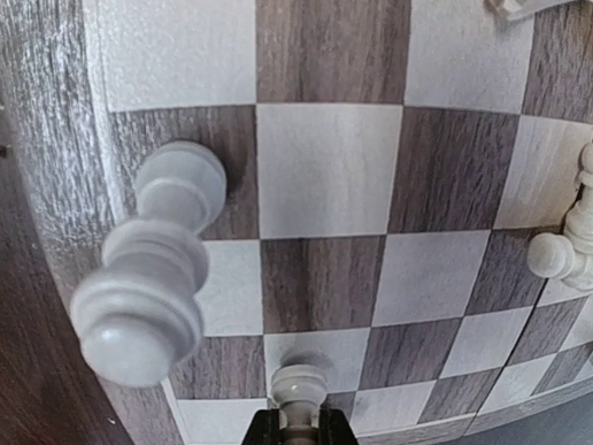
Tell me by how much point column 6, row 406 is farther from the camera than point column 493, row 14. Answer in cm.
8.6 cm
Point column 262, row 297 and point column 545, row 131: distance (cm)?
8.2 cm
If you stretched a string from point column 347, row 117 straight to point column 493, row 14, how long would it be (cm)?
3.9 cm
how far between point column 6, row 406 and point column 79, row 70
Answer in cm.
19.1 cm
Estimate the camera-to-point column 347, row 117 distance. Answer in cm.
7.5 cm
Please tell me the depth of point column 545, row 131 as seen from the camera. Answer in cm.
8.0 cm
